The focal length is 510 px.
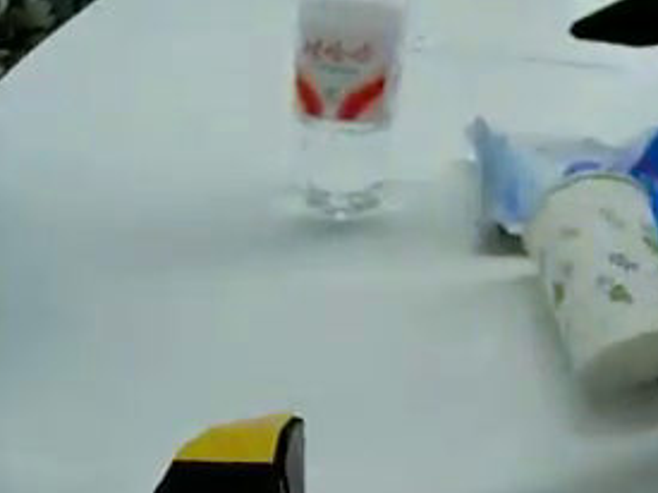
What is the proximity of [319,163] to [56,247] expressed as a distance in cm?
16.5

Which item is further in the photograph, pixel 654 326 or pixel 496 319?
pixel 496 319

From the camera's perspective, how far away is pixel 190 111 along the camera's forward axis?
1.274 ft

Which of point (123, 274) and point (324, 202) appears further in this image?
point (324, 202)

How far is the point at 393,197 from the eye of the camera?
0.308 metres

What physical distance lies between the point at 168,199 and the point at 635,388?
275 mm

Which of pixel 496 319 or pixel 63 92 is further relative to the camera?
pixel 63 92

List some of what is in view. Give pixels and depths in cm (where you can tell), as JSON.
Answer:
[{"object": "white paper cup", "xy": [608, 278], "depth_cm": 17.6}, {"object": "clear plastic water bottle", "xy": [352, 46]}]

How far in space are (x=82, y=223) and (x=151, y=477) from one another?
0.548ft

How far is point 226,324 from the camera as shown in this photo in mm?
233

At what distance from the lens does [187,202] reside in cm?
30.2

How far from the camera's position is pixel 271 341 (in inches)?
8.90

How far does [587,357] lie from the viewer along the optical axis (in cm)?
17.5

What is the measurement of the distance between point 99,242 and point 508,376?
0.228 metres

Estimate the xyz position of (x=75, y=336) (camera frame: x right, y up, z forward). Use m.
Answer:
(-0.127, -0.044, 0.224)

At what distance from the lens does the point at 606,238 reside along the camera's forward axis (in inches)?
7.27

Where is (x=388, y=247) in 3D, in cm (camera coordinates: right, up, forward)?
(3.2, -0.1, 27.2)

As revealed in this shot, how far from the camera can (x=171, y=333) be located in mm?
228
